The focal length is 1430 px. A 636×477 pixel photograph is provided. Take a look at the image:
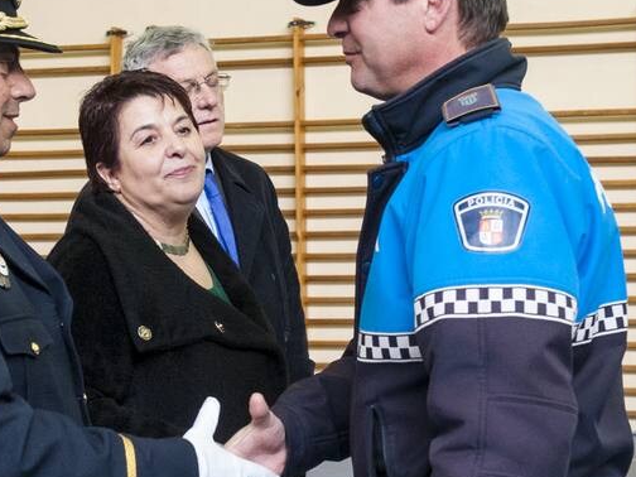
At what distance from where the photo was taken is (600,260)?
1830 mm

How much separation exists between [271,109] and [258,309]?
7427 mm

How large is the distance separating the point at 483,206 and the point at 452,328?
0.15 meters

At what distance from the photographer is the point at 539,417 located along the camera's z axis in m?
1.62

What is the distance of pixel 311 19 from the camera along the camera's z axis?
9813 millimetres

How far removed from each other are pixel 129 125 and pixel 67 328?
26.2 inches

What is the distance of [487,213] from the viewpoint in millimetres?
1679

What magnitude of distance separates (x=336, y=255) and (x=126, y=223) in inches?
291

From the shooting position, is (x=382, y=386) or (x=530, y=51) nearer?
(x=382, y=386)

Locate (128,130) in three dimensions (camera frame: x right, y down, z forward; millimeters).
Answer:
(-332, -187, 2510)

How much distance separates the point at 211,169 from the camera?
3.20 metres

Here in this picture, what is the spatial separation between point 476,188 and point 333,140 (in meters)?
8.19

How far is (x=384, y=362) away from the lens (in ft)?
6.10

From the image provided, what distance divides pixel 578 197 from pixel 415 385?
0.31m

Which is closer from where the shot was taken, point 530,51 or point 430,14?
point 430,14

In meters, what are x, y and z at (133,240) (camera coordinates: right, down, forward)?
(-0.31, 0.00, 2.41)

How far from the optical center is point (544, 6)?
9.45 meters

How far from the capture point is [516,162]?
174cm

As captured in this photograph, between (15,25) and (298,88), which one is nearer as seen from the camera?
(15,25)

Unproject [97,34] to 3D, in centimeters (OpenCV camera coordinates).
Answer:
(-157, -144, 1027)

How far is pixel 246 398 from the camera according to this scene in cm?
245
